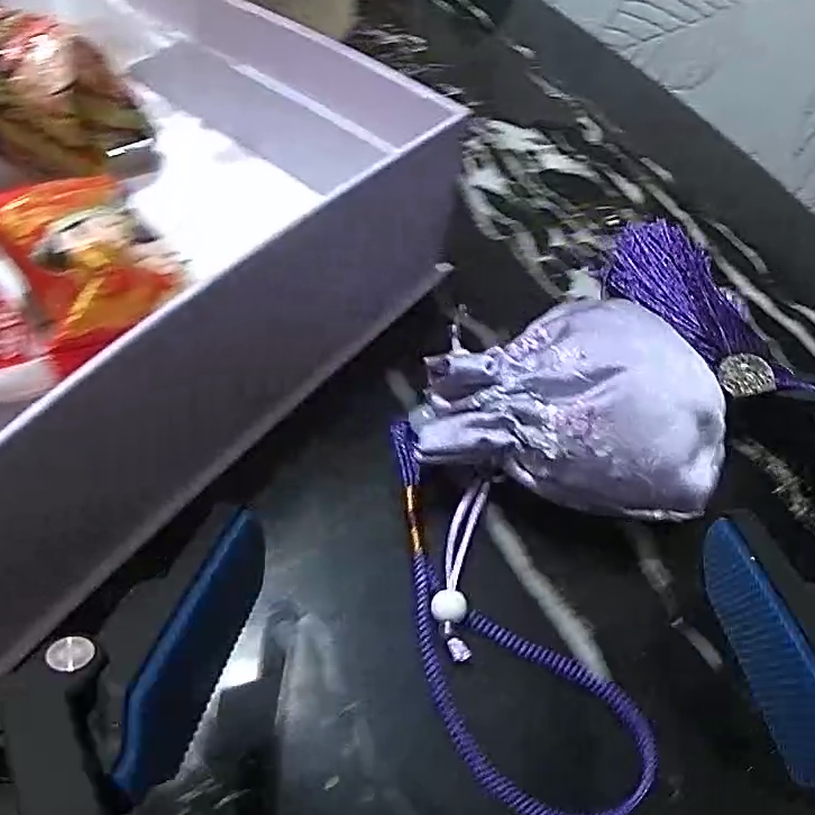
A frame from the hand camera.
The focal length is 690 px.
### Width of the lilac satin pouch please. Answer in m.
Approx. 0.069 m

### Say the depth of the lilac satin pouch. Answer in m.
Approx. 0.146 m

